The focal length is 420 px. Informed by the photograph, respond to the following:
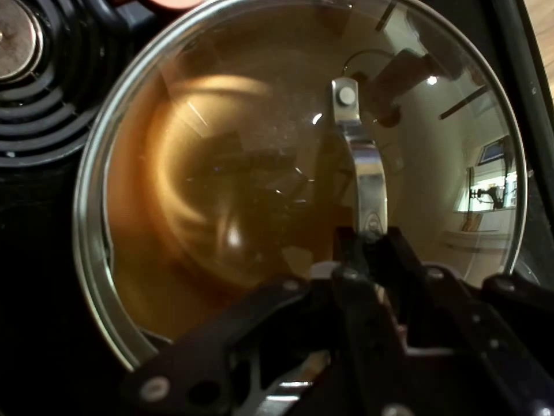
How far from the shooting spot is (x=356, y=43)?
8.36 inches

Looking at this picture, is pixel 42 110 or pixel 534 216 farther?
pixel 534 216

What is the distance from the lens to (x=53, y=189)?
0.339 m

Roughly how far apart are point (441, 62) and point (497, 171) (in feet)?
0.211

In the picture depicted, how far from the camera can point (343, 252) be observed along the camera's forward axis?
0.485ft

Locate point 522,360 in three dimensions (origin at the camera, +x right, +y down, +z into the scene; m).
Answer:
(0.048, 0.030, 0.082)

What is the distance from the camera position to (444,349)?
0.321 ft

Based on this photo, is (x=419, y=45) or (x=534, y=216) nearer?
(x=419, y=45)

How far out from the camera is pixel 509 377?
0.076 metres

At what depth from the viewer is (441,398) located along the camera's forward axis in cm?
8.2

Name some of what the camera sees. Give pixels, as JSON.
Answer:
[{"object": "lid", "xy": [264, 161]}]

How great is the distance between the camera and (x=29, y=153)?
0.330m

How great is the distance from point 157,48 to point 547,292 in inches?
6.58

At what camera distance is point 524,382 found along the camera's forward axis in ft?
0.244

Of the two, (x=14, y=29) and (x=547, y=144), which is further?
(x=547, y=144)

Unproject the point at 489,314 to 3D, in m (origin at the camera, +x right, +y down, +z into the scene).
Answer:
(0.050, 0.025, 0.098)

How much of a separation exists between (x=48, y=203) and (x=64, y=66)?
106 millimetres

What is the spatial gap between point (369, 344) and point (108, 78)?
0.307 metres
